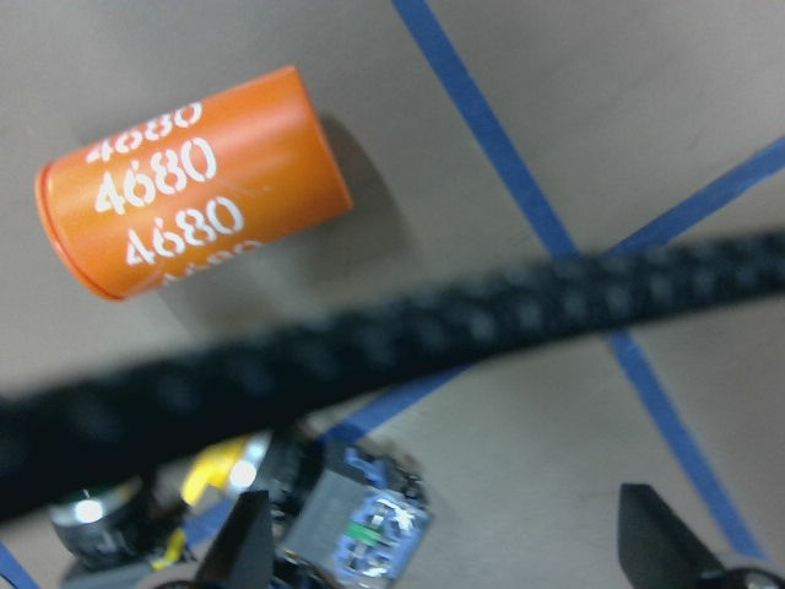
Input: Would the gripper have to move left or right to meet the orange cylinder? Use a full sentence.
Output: With respect to the fingers, the orange cylinder is located on the left.
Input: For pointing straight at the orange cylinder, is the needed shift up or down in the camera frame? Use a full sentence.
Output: For pointing at the orange cylinder, the required shift in the wrist image is up.
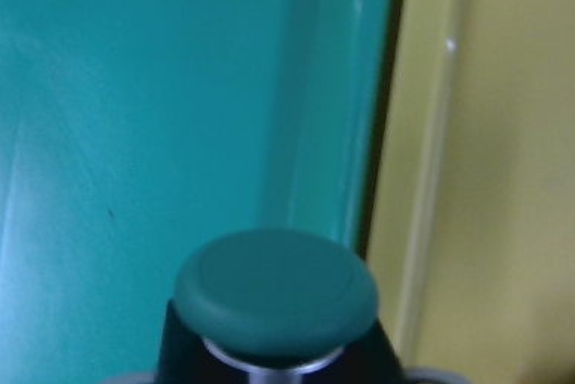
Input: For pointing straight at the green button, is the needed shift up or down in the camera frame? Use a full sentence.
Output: For pointing at the green button, the required shift in the wrist image is up.
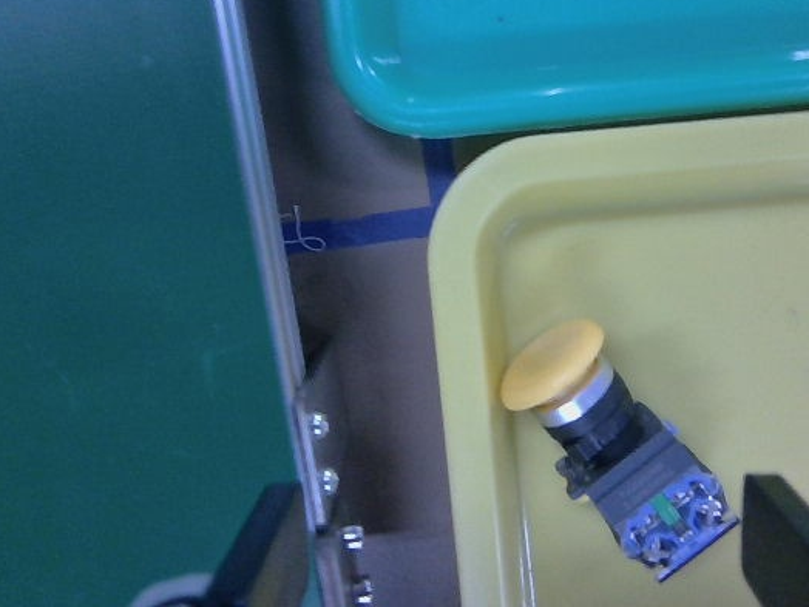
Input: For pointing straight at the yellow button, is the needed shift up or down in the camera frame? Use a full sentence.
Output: For pointing at the yellow button, the required shift in the wrist image is up.
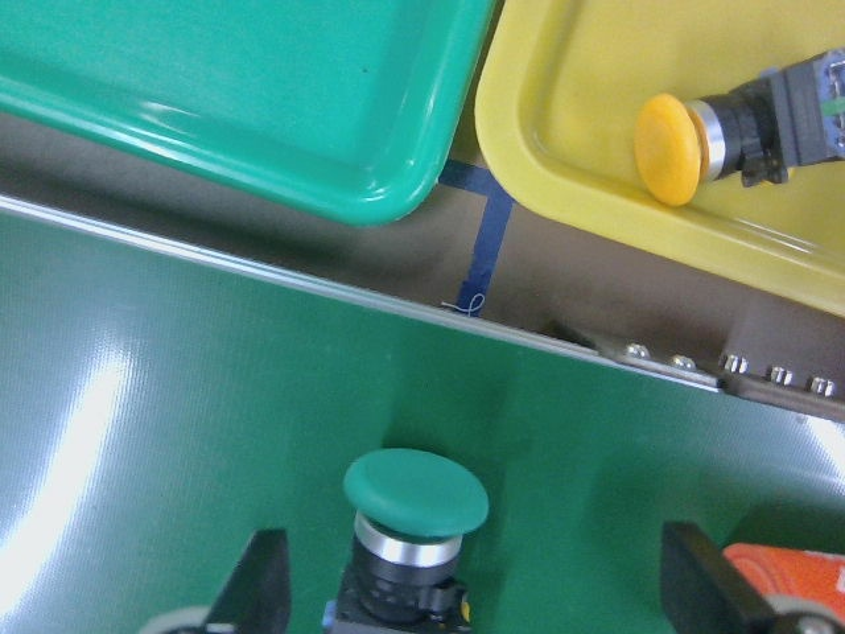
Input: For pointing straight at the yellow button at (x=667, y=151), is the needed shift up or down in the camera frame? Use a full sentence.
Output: For pointing at the yellow button at (x=667, y=151), the required shift in the wrist image is up.
